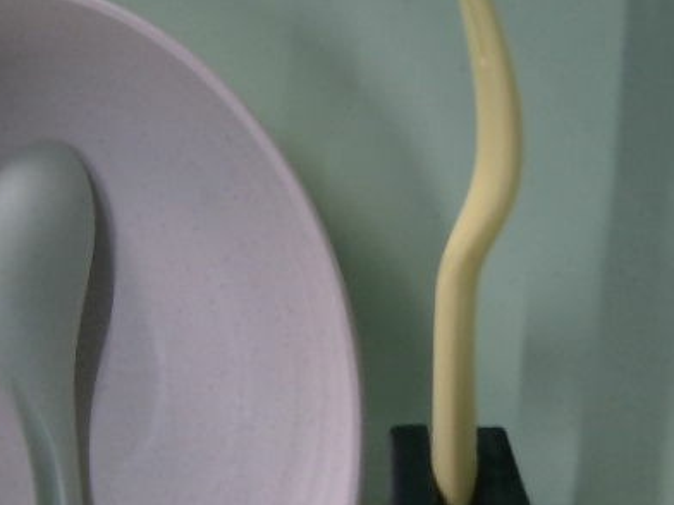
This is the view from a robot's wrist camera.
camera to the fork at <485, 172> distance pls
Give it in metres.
Around 0.170 metres

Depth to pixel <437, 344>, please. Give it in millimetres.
Around 157 millimetres

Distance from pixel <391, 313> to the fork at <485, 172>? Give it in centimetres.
Around 4.2 centimetres

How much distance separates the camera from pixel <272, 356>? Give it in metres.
Around 0.197 metres

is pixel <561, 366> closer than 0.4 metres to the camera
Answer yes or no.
Yes

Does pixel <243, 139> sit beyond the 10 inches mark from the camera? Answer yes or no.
No

